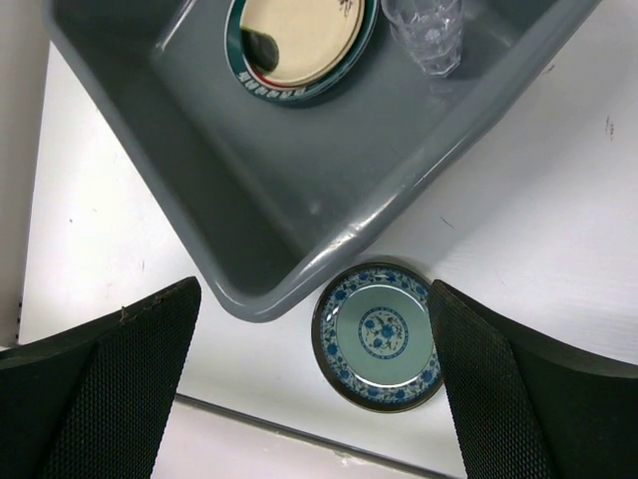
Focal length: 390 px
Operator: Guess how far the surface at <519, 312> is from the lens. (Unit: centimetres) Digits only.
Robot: 35.9
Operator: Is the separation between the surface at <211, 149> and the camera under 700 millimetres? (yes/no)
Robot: yes
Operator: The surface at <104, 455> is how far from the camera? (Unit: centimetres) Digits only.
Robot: 8.7
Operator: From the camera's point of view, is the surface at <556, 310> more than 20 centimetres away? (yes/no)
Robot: yes
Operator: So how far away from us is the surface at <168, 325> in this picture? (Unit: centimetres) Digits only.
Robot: 12.1
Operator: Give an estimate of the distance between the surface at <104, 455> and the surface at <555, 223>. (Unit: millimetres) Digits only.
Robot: 374
